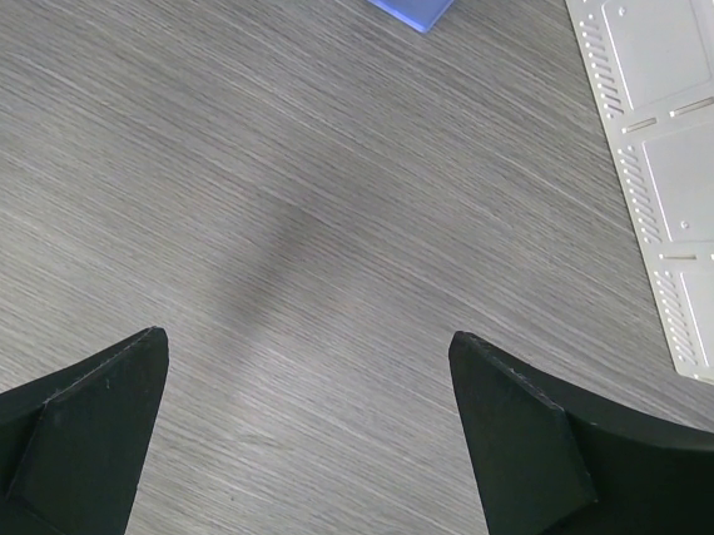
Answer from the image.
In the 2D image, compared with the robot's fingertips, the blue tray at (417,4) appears higher.
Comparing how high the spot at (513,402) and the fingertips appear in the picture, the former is lower.
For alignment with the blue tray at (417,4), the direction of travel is right.
